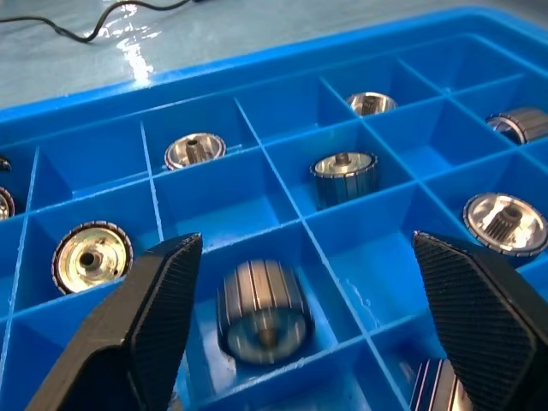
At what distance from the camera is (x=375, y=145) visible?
170mm

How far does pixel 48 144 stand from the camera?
0.168 m

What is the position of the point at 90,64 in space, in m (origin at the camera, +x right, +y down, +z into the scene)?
(-0.170, -0.134, 0.319)

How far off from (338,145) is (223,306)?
0.104 m

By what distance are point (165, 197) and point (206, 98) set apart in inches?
2.36

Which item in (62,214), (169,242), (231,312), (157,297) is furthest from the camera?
(62,214)

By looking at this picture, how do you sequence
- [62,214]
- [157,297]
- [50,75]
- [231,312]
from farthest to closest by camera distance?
[50,75]
[62,214]
[231,312]
[157,297]

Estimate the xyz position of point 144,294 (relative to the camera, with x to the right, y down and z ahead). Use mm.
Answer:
(-25, 18, 68)

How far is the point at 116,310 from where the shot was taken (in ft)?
0.212

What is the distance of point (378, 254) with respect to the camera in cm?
16.1

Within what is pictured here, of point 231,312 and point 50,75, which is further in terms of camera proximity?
point 50,75

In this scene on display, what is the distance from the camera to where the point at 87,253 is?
5.62 inches

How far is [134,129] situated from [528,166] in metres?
0.193

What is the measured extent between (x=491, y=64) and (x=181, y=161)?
0.625ft

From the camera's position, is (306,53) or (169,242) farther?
(306,53)

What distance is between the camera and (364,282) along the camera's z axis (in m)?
0.153

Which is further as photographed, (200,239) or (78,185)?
(78,185)

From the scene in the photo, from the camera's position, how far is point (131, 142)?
0.603 ft

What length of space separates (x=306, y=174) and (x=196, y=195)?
0.198ft

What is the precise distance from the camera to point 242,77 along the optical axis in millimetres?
183

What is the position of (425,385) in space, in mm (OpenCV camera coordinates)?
(49, 56, 103)

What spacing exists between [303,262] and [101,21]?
0.358 meters

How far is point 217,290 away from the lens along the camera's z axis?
0.142m
